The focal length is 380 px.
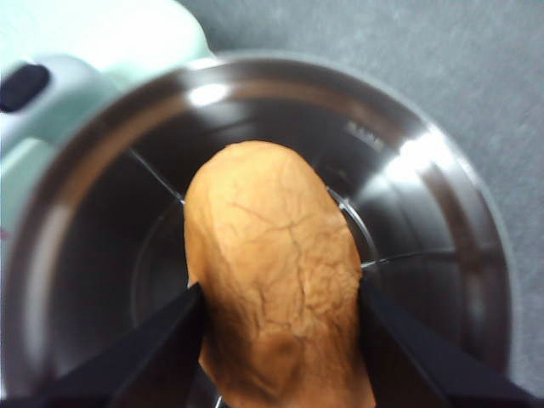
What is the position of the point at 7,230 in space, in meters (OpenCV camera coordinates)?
(-0.117, 0.012, 0.165)

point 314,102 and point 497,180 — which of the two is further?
point 497,180

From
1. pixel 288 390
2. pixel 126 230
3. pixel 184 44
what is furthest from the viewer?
pixel 184 44

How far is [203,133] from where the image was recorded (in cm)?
14.6

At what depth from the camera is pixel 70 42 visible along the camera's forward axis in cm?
19.3

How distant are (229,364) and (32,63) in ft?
0.423

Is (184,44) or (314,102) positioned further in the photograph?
(184,44)

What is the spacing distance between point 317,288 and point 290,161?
0.038 meters

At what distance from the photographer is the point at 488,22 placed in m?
0.319

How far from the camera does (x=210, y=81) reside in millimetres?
134

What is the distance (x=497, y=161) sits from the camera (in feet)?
0.946

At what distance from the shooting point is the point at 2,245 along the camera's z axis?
162 millimetres

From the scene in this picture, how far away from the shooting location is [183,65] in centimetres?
12.9

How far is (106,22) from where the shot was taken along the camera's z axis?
0.627ft

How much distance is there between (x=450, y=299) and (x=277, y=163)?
8.1cm

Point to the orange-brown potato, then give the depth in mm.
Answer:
(277, 276), 97 mm

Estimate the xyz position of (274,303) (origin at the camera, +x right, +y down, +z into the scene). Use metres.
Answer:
(-0.001, 0.025, 0.095)

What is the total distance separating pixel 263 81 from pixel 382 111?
43 millimetres
